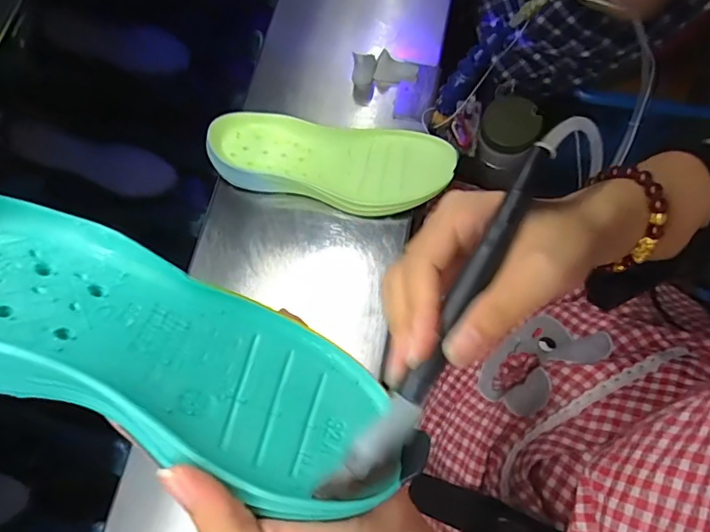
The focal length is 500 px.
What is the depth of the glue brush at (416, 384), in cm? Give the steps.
Opposite edges: (548, 153), (326, 500)
Physical size across the line of sight ≈ 17.1 cm
Size in pixels = √((548 - 326)² + (500 - 153)²) = 412 px
Depth = focal length · physical size / size in pixels = 500 · 17.1 / 412 = 20.8 cm
